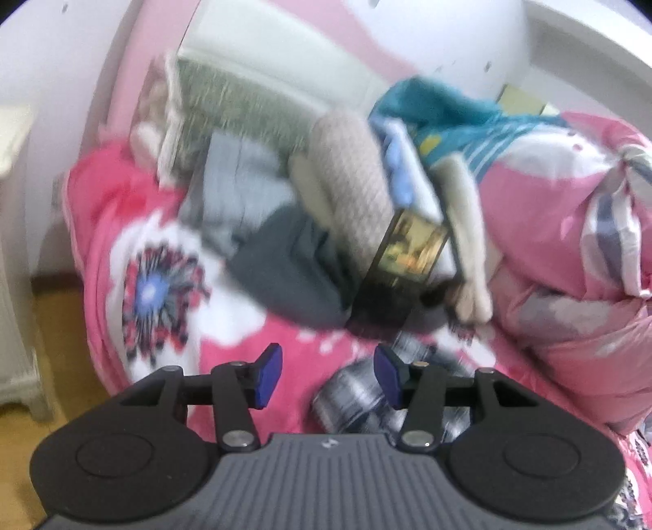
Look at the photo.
distance from camera to the spot at pixel [470, 292]: 45.0 centimetres
the spot at pixel [332, 221] depth value: 39.9 centimetres
real distance the spot at pixel [549, 232] to the spot at pixel [498, 220]: 10.6 centimetres
range to the spot at pixel [331, 36]: 69.3 centimetres
